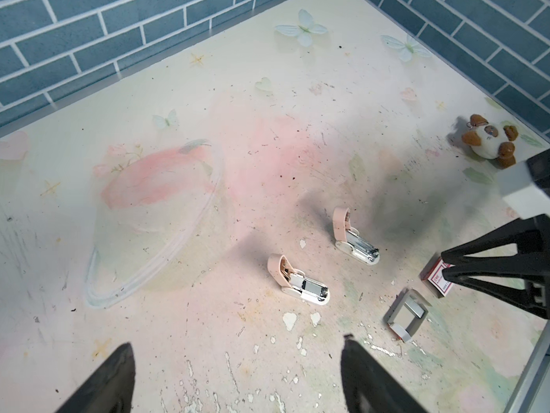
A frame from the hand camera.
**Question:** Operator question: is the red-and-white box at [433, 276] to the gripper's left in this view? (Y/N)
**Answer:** N.

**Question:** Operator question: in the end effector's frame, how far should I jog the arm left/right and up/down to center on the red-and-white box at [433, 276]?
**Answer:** Right by 28.8 cm, down by 17.5 cm.

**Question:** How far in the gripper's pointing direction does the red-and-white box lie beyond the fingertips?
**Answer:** Around 23.0 cm.

